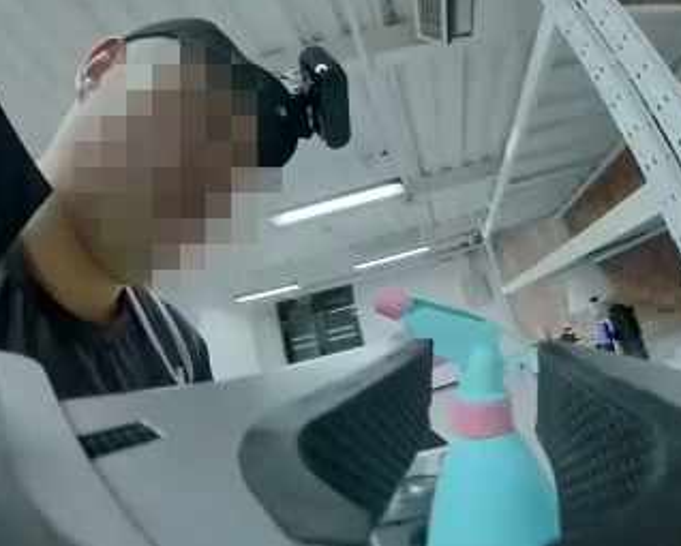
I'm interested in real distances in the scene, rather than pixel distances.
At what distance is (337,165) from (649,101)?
113.33 inches

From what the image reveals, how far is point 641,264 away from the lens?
1190mm

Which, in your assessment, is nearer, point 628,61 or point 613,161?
point 628,61

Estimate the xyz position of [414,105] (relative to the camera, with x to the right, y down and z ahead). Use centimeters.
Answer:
(49.7, -126.5, 222.4)

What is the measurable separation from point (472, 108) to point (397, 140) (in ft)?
2.40

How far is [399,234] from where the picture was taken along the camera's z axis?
5474 mm

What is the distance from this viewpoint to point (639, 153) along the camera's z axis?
1.017 feet

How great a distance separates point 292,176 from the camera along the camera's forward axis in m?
3.08

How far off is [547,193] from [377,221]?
3243 millimetres

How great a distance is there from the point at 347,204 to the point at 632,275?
2277 millimetres

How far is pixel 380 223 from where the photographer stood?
15.671 feet

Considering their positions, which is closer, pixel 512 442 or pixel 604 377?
pixel 604 377

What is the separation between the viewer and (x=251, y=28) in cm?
149.2

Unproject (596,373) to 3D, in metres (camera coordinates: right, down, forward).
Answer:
(0.065, 0.032, 0.070)

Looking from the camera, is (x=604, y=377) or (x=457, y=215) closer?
(x=604, y=377)

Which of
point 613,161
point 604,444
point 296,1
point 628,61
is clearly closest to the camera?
point 604,444

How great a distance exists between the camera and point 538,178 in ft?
4.19

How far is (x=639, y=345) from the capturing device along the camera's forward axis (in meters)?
0.70

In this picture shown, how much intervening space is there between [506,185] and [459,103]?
1.39 metres

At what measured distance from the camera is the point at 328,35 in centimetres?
156.6

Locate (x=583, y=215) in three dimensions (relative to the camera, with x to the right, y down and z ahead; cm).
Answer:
(153.8, -31.2, 166.2)

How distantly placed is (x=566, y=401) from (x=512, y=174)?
1.31 metres

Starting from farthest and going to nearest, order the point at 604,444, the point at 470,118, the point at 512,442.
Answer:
the point at 470,118, the point at 512,442, the point at 604,444
